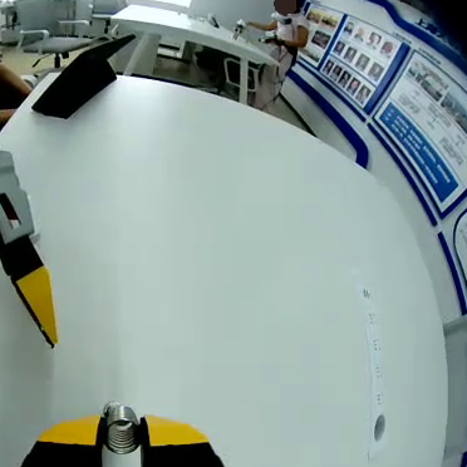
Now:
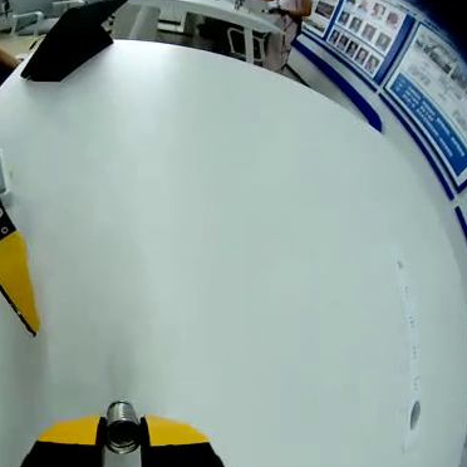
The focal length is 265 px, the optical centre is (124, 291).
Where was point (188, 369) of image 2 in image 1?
[171, 380]
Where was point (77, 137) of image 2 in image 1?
[83, 175]
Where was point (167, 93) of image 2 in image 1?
[164, 135]
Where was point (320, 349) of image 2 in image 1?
[288, 367]
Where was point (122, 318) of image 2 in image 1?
[118, 336]
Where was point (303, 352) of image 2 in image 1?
[271, 369]
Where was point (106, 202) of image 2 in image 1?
[107, 238]
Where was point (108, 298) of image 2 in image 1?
[107, 319]
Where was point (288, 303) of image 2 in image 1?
[258, 327]
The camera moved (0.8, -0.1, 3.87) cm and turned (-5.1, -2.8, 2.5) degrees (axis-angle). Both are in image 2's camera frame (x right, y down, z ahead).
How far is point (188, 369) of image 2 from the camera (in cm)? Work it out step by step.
Match in image 1: (171, 380)
Lens distortion: small
With the camera's turn undone = (171, 380) rotated by (5.1, 2.8, -2.5) degrees = (186, 353)
Parallax in y = 353 - 369 = -16 px
Pixels from centre = 353 - 291 = 62 px
Depth = (focal length × move down - pixels from centre × move ahead) / parallax = (265 × (-0.1) - 62 × 3.87) / (-16) = (-26.5 - 239.94) / (-16) = -266.44 / (-16) = 16.7 cm
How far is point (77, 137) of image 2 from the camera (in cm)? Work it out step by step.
Match in image 1: (83, 175)
Lens distortion: too large to triangulate
Estimated depth ≈ 23.4 cm
